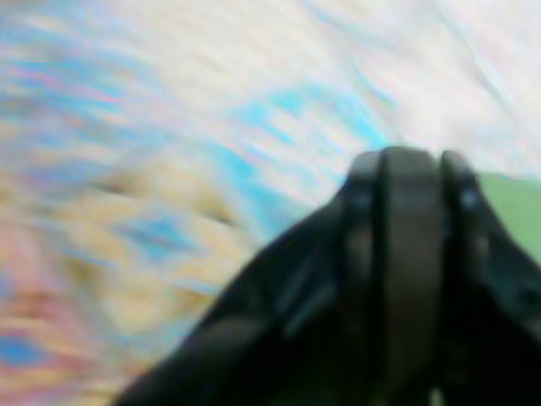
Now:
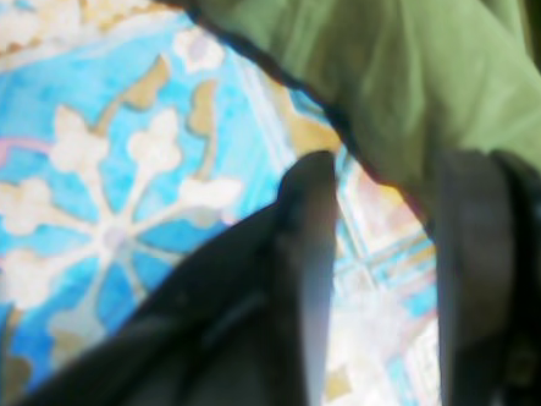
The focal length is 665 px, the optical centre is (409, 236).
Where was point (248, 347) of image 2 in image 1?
on the gripper
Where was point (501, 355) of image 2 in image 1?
on the gripper
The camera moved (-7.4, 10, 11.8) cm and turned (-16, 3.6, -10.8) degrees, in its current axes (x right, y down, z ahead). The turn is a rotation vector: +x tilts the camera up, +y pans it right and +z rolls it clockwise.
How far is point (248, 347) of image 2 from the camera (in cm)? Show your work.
Same point in image 1: it moves with the camera, so can't triangulate
Depth by eye ≈ 8.8 cm
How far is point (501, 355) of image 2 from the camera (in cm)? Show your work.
Same point in image 1: it moves with the camera, so can't triangulate
Depth by eye ≈ 9.3 cm
